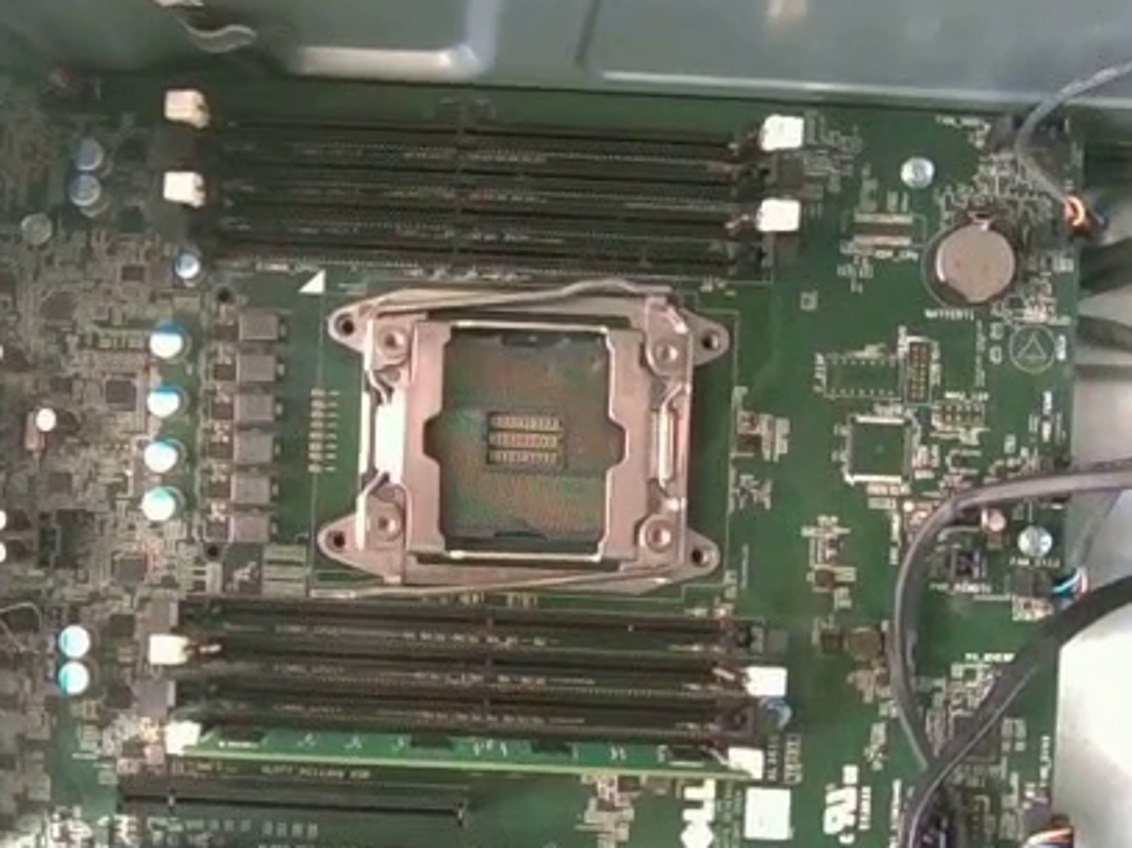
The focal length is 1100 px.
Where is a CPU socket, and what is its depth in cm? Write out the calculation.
Pixel: (527, 412)
Endpoints: (361, 427), (689, 440)
Apparent size = √((689 - 361)² + (440 - 427)²) = 328 px
Real size ≈ 8.5 cm
Distance = focal length × real size / apparent size = 1100 × 8.5 / 328 = 28.5 cm
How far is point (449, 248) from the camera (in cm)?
28.7
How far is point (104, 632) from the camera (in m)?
0.291
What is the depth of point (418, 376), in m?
0.282
